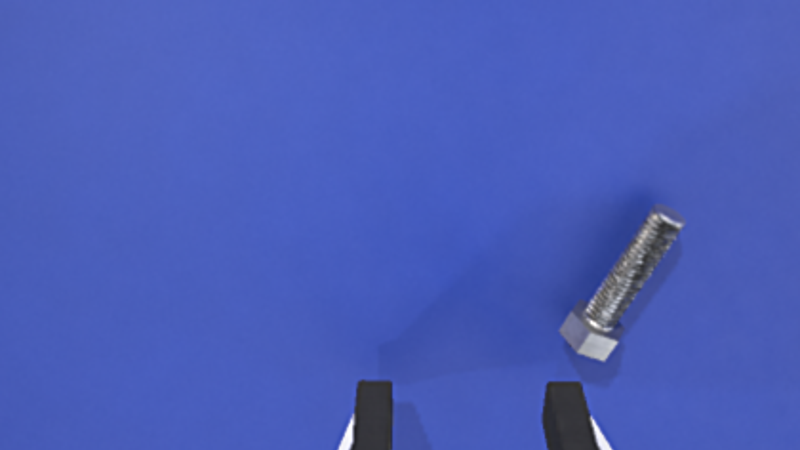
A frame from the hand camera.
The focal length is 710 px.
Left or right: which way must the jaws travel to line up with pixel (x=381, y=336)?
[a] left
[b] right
a
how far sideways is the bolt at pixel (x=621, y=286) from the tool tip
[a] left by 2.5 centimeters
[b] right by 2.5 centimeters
b
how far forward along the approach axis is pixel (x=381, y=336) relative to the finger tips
0.8 centimeters.
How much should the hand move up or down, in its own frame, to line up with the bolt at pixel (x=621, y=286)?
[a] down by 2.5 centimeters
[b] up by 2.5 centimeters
b
